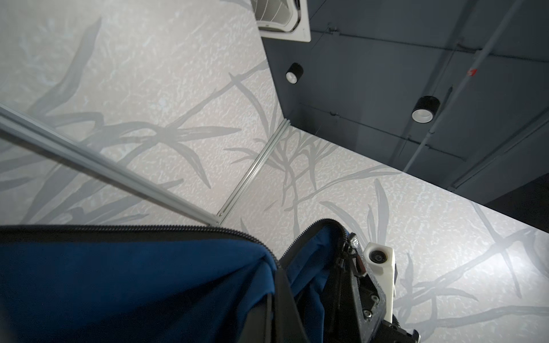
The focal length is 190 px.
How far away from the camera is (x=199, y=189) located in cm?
70.4

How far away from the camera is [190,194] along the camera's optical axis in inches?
26.56

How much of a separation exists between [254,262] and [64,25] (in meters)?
0.479

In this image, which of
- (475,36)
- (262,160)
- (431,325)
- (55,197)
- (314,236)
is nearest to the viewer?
(314,236)

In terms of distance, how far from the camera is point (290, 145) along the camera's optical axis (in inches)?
36.57

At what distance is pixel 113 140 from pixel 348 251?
51.7 cm

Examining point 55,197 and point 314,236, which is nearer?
point 314,236

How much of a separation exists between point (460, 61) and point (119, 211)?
3.098 meters

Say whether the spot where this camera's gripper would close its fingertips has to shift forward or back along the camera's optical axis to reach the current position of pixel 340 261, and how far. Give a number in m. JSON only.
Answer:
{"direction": "forward", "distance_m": 0.074}

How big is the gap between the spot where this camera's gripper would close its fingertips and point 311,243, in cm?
8.2

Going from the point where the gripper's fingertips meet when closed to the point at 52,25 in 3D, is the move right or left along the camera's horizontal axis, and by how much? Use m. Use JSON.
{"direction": "left", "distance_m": 0.351}

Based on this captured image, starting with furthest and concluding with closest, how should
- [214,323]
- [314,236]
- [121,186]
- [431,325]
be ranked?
[431,325] > [121,186] > [314,236] > [214,323]

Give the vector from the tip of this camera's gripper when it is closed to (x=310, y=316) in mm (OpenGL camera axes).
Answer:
(32, -66, -70)

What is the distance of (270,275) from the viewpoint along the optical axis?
8.6 centimetres

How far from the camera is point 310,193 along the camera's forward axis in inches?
31.69

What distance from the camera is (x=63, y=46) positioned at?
322 millimetres

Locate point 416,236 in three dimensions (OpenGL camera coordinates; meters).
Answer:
(0.483, -0.207, -0.649)

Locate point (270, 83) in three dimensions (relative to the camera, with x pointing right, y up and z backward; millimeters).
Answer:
(-11, 329, -779)

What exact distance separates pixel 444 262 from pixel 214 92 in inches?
34.29

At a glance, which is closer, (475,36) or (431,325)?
(431,325)

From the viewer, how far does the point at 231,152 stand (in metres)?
0.762

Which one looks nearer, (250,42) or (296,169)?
(250,42)

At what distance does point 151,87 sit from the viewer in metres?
0.451

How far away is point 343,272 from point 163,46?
53.6cm

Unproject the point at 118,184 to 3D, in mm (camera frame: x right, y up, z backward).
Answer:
(-386, -31, -478)

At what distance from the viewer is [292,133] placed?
955 millimetres

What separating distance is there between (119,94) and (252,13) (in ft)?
1.402
